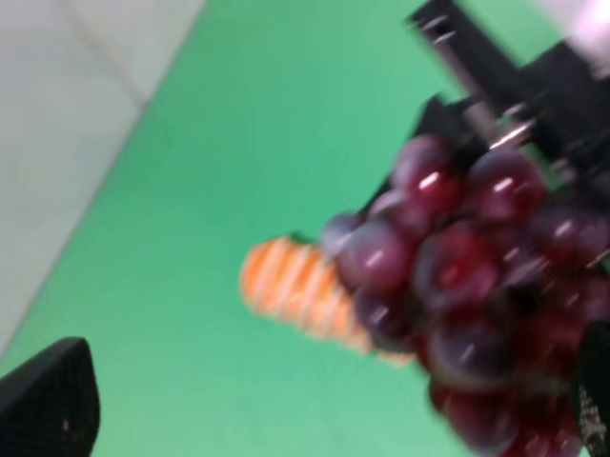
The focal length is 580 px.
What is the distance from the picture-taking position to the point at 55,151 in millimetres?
478

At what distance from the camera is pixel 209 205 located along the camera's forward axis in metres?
0.484

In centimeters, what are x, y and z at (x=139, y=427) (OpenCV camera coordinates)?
(-12.3, 15.1, 43.8)

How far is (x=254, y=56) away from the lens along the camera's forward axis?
522mm

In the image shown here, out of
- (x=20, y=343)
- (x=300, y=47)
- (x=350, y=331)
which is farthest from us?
(x=300, y=47)

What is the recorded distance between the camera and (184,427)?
434mm

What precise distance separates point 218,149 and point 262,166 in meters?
0.042

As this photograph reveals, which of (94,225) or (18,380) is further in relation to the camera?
(94,225)

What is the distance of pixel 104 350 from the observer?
0.458 metres

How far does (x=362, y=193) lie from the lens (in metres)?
0.469

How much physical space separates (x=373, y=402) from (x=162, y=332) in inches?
6.72

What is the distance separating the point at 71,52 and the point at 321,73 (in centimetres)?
20.5

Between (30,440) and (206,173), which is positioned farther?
(206,173)

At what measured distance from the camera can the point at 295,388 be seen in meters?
0.432

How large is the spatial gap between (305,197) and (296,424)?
17.6cm

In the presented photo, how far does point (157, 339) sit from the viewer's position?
1.495 ft

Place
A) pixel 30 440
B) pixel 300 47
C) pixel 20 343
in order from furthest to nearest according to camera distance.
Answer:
1. pixel 300 47
2. pixel 20 343
3. pixel 30 440

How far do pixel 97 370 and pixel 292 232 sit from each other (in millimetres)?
185

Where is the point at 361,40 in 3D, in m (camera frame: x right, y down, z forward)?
(0.051, -0.163, 0.514)

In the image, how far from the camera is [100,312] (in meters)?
0.468

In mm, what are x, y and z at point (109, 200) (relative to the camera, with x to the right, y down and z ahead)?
(-166, -21, 496)

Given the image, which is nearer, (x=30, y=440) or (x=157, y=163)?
(x=30, y=440)

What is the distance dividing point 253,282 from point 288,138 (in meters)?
0.134
